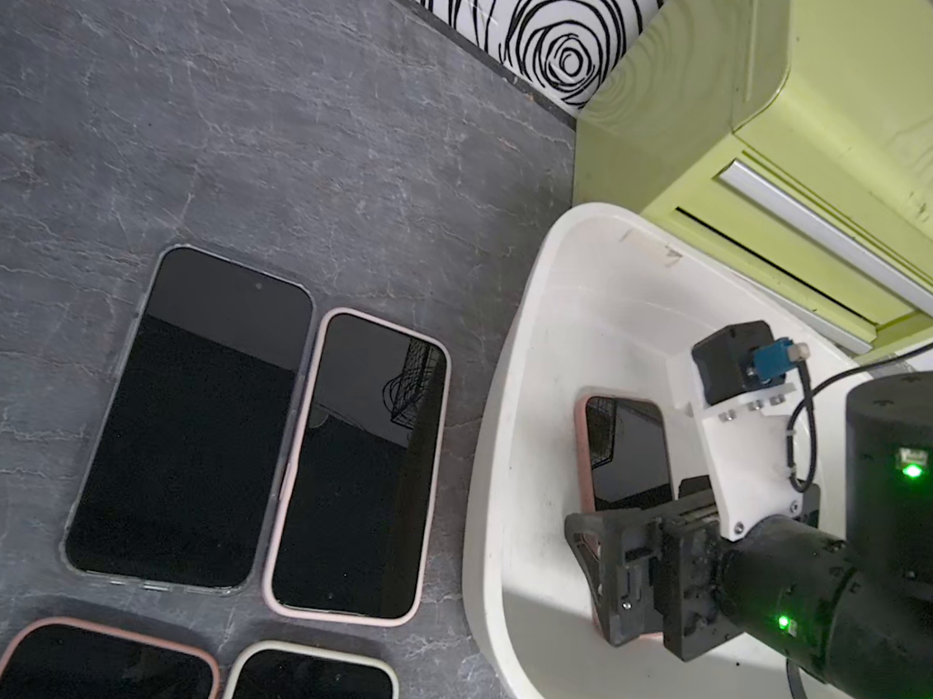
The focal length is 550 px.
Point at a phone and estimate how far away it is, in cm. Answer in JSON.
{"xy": [176, 488], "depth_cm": 24.5}
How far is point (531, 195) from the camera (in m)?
0.411
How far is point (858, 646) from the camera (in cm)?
20.3
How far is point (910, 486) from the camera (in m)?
0.178
